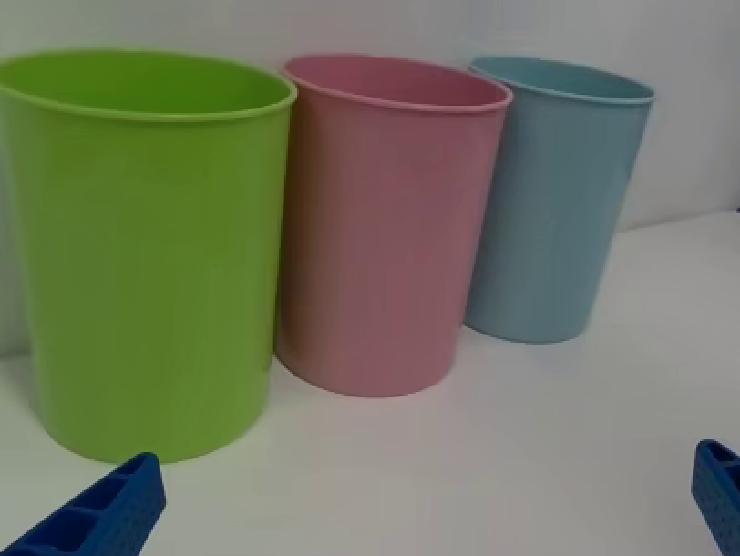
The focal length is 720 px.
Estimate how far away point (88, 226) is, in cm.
37.8
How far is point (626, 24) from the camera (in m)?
0.772
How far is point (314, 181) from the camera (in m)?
0.474
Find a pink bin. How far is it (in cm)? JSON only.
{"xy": [383, 192], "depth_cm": 46.6}
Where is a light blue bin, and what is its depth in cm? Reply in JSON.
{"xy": [565, 159], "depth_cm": 57.0}
